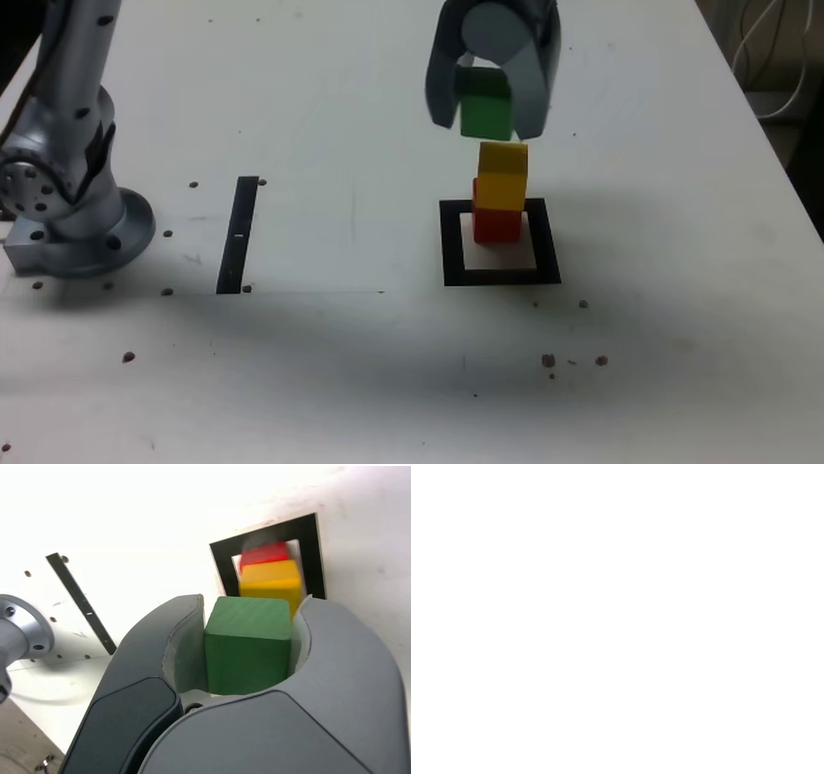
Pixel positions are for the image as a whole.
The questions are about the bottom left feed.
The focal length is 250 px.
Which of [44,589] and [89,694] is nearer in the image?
[44,589]

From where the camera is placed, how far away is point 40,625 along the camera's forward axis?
13.37 inches

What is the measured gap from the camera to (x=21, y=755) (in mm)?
2128

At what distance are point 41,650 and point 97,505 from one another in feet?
0.76

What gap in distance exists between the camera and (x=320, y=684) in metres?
0.06

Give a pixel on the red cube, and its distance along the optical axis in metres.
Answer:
(264, 553), 0.220 metres

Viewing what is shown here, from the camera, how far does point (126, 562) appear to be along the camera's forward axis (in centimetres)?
27.2

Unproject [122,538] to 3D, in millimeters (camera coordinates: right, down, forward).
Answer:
(-84, -85, 258)

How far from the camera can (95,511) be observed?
0.815ft

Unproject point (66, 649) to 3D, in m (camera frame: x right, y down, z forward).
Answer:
(-0.201, 0.044, 0.367)

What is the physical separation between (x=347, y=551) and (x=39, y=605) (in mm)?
368

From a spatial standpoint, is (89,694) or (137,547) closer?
(137,547)

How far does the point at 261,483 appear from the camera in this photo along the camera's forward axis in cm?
20.7

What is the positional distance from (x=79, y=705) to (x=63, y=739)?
0.487ft

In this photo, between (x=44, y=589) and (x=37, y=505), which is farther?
(x=44, y=589)

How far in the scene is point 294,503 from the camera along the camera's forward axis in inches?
8.29

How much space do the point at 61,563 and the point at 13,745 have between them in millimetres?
2576

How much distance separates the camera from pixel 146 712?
6.5cm
